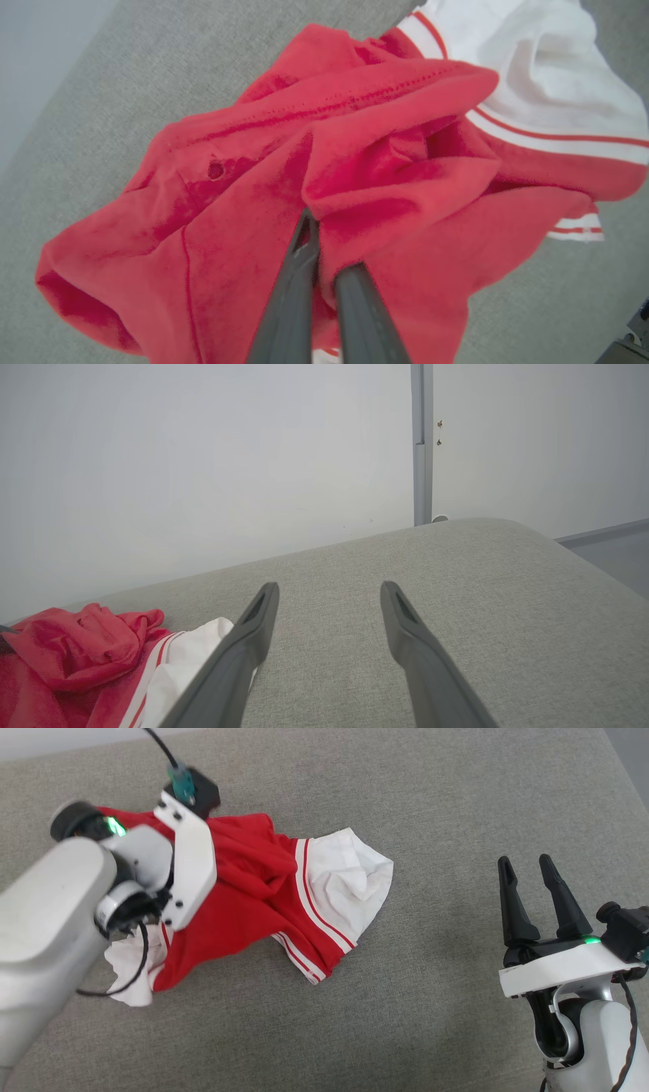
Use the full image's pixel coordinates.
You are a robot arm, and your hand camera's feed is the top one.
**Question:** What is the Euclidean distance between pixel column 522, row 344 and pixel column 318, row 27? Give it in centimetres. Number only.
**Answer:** 25.0

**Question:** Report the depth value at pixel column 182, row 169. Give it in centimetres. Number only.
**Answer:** 13.6

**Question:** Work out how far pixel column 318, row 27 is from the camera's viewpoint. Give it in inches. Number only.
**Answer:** 5.8

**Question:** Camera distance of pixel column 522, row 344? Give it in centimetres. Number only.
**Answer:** 16.2

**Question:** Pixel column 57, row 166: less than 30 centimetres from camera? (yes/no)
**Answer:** yes

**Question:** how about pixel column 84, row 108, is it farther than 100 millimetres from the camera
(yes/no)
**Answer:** yes

